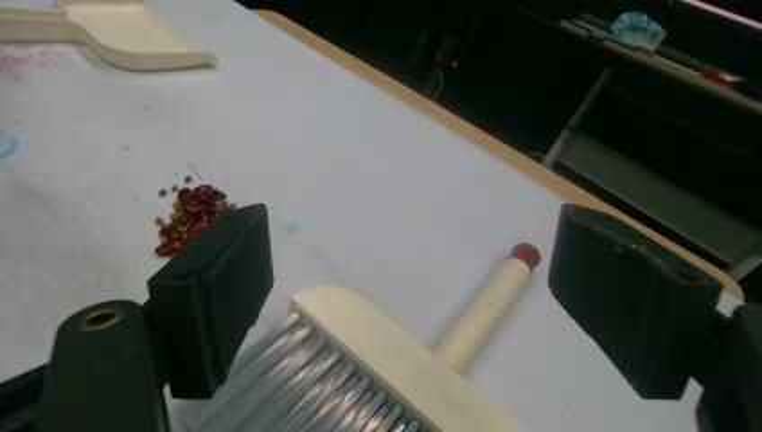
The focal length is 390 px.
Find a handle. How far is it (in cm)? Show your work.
Location: (459, 346)
Edges: (476, 295), (502, 314)
Size in pixels = sqrt((502 - 476)**2 + (314 - 295)**2) = 32 px
Actual size ~ 2.0 cm
Depth = focal length * actual size / size in pixels = 390 * 2.0 / 32 = 24.4 cm
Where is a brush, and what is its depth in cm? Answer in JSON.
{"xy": [336, 373], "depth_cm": 18.5}
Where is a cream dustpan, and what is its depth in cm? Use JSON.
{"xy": [115, 26], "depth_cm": 43.0}
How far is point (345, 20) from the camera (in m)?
1.390
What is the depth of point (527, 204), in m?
0.390
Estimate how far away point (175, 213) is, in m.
0.251
